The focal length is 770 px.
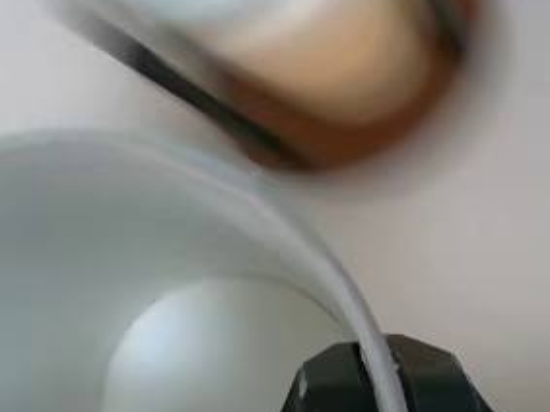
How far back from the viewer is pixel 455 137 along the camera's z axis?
254 mm

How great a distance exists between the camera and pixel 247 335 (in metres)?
0.132

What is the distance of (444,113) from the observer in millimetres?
256

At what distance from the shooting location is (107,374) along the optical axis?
0.462ft

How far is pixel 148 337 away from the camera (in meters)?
0.138
